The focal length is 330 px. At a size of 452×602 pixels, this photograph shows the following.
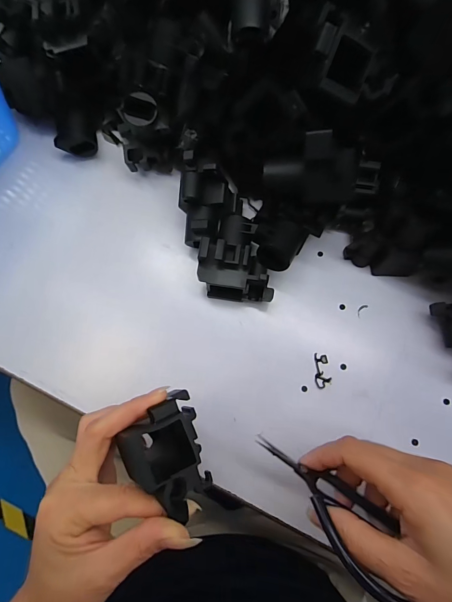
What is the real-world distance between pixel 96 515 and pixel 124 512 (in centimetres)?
1.5

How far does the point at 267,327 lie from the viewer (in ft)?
0.983

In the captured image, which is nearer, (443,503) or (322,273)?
(443,503)

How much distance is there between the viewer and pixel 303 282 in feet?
1.016

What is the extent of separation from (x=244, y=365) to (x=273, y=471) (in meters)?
0.088

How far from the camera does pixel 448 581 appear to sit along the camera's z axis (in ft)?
0.501

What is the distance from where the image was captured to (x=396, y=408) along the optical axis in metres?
0.279

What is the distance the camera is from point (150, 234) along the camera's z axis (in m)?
0.323

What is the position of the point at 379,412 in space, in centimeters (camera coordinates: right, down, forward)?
(13.1, 9.6, 27.9)

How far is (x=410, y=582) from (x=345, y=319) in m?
0.185

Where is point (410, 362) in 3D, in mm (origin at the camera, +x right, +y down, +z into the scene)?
(162, 54, 286)

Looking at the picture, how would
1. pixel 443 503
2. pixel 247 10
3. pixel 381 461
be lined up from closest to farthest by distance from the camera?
1. pixel 443 503
2. pixel 381 461
3. pixel 247 10

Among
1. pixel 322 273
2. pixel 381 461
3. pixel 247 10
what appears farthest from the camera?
pixel 322 273

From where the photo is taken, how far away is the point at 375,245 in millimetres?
281

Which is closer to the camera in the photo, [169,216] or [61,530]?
[61,530]

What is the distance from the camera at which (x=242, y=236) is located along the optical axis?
286 mm

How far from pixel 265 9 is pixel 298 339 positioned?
0.843ft

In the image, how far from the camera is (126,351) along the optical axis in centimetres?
30.2

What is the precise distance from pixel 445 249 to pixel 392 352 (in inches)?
3.75

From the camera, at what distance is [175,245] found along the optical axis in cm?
32.0

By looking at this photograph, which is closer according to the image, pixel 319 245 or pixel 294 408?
pixel 294 408

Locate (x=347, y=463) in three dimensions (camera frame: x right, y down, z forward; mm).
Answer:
(72, 97, 194)

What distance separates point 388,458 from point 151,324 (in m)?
0.214
